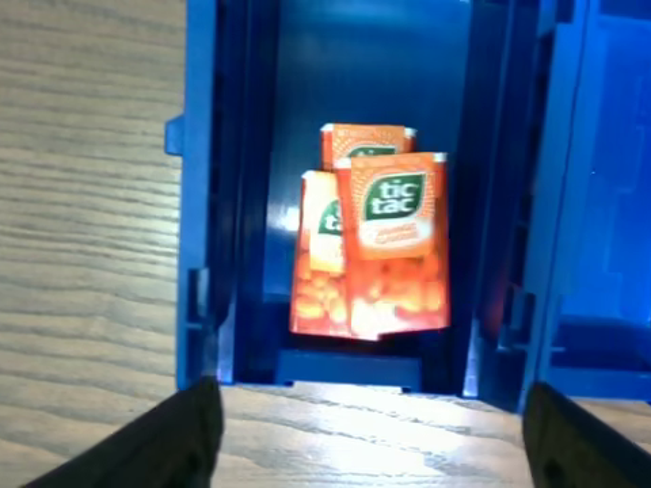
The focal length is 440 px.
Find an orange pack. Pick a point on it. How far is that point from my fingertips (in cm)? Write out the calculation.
Where the fingertips would meet: at (364, 407), depth ≈ 9.6 cm
Orange pack: at (392, 185), depth ≈ 16.1 cm
Ahead = object depth - fingertip depth = 16.1 - 9.6 = 6.5 cm
Right of the fingertips ≈ 1.0 cm
Down from the fingertips ≈ -5.8 cm
Total distance = √(ahead² + right² + down²) = √(6.5² + 1.0² + (-5.8)²) = 8.8 cm
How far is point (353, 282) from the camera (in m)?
0.161
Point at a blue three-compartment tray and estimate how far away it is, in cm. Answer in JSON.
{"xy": [609, 110], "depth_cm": 19.6}
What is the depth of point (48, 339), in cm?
19.6
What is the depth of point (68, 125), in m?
0.186
